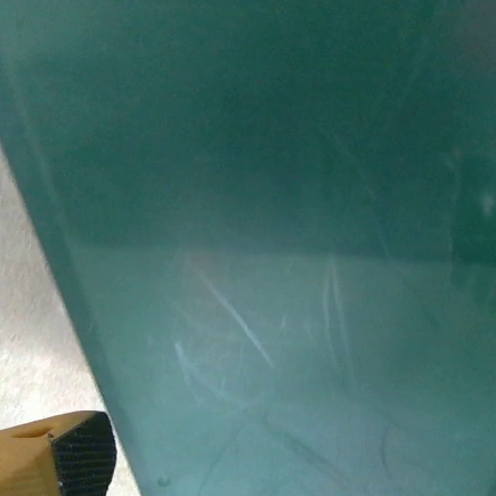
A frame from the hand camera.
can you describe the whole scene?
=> a smooth green surface with light scratches and scuffs fills most of the view, darker in the upper part and paler below. a whitish, speckled surface shows along the left edge. an orange-yellow gripper finger with a ribbed black pad pokes in at the bottom left.
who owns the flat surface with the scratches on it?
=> i can't tell who owns it from a photo.
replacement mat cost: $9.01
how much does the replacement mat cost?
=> it costs $9.01.
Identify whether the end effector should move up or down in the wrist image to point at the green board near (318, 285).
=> up
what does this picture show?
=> a close view of a scuffed, dark green flat surface with a pale area beside it and an orange and black gripper tip in the corner.
